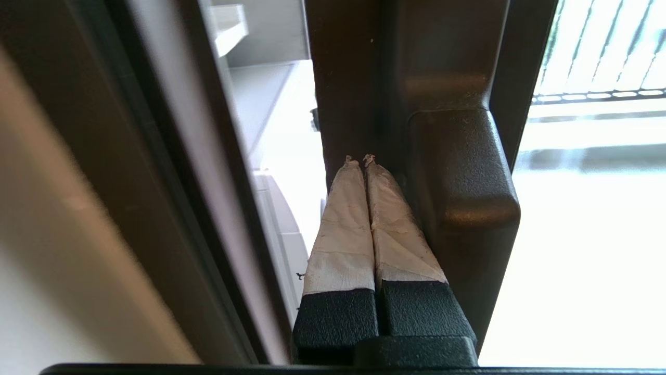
[request] Work out how far point (585, 213) is from point (636, 273). Measure in feet. Format: JSON
[reply] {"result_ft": 1.1}
[request] For this image, determine the depth of point (636, 273). Measure in feet. Format: JSON
[reply] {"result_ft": 4.2}
[request] Camera distance of point (613, 233)? Measure in feet. Format: JSON
[reply] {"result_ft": 4.7}
[request] Find the distance between point (523, 264) and the camera. Measure in feet. Format: JSON
[reply] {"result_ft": 4.4}
[request] please estimate depth for point (623, 280)
Measure in feet. Format: JSON
[reply] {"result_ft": 4.1}
[request] I need to know: is point (565, 284) over 10 feet from the camera? Format: JSON
[reply] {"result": false}
[request] Depth of point (622, 245) from the viewer? Measure in feet. Format: JSON
[reply] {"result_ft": 4.5}
